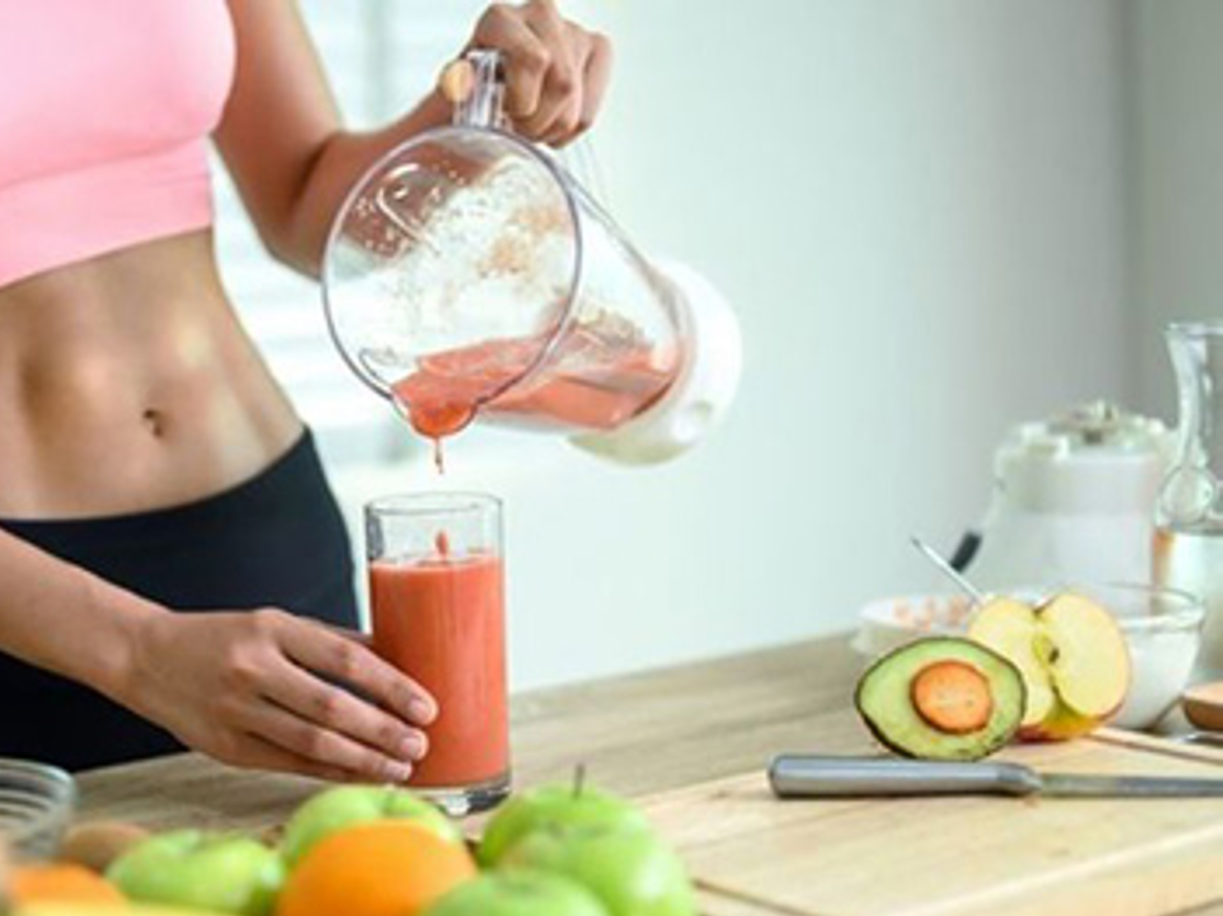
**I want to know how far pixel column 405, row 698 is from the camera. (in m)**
1.84

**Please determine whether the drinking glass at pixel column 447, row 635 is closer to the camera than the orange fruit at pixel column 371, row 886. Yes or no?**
no

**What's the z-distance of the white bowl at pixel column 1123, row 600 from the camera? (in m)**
2.01

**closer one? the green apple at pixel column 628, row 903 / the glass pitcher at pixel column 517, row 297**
green apple

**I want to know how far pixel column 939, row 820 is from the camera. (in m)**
1.74

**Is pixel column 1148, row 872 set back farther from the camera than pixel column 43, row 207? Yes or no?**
no

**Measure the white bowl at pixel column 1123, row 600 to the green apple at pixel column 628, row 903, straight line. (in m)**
0.58

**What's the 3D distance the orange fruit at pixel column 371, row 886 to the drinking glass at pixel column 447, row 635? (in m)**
0.37

